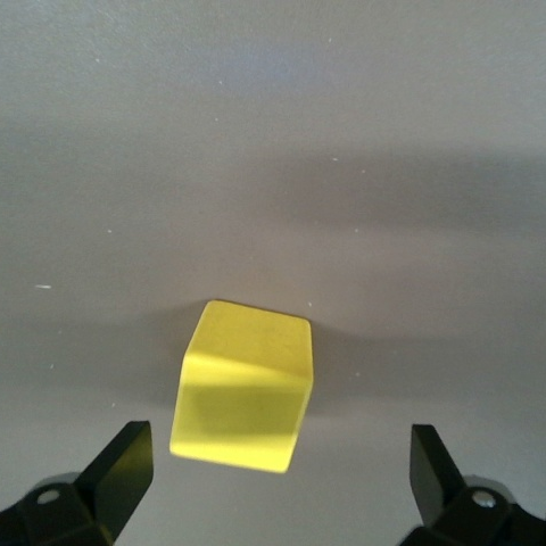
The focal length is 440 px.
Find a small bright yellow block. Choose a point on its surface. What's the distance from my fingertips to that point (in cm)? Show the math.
Where the fingertips would meet: at (285, 435), depth ≈ 16.4 cm
Small bright yellow block: at (247, 375), depth ≈ 16.0 cm
Ahead = object depth - fingertip depth = 16.0 - 16.4 = -0.4 cm
Right of the fingertips ≈ -1.4 cm
Down from the fingertips ≈ -2.3 cm
Distance = √(ahead² + right² + down²) = √((-0.4)² + (-1.4)² + (-2.3)²) = 2.7 cm
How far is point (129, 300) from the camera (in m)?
0.199
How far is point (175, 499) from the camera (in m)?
0.246
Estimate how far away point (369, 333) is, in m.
0.210
